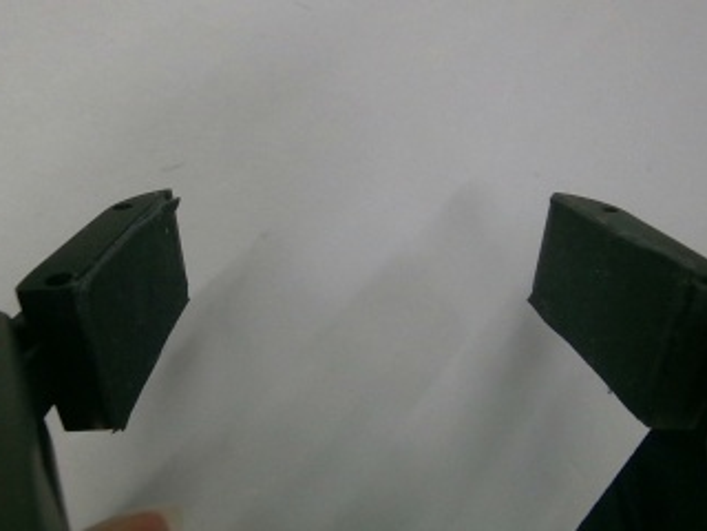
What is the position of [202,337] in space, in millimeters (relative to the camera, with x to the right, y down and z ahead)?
(-35, 17, 110)

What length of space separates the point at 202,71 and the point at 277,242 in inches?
2.23

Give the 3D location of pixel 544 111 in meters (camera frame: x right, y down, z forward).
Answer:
(0.057, -0.046, 0.144)

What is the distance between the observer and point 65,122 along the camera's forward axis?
0.12m

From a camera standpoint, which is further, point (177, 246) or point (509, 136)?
point (509, 136)

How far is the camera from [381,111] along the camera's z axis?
0.14 meters

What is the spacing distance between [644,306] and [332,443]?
0.07m

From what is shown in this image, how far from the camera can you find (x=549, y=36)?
0.15m

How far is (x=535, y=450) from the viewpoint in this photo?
11.2cm

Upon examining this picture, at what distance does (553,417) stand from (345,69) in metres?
0.11

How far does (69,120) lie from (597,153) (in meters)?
0.15

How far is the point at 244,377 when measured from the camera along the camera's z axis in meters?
0.11

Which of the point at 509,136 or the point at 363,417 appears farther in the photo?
the point at 509,136

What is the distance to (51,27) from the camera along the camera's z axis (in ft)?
0.44

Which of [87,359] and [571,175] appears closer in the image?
[87,359]

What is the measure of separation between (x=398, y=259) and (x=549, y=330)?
0.04 metres

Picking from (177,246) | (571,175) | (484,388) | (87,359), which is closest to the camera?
(87,359)

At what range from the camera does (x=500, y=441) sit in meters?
0.11

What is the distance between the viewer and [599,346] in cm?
8.8

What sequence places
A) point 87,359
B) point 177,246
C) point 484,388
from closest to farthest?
point 87,359 < point 177,246 < point 484,388

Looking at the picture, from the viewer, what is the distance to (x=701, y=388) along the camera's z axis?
2.99 inches

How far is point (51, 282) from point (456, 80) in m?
0.12

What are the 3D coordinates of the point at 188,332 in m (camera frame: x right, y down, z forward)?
(-0.038, 0.016, 0.110)
